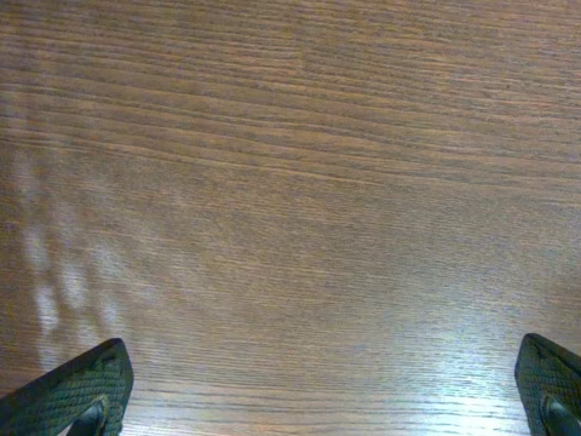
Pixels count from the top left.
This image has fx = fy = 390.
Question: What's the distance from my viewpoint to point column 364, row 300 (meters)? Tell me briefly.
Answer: I'd estimate 0.224 metres.

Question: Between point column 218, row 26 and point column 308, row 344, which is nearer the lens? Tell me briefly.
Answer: That's point column 218, row 26.

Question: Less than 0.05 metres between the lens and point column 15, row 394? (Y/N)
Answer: N

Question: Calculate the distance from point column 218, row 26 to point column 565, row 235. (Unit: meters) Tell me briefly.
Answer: It's about 0.211 metres.

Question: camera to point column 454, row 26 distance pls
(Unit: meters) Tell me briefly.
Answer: 0.181 metres from the camera.

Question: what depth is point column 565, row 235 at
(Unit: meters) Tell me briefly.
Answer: Roughly 0.200 metres from the viewpoint.

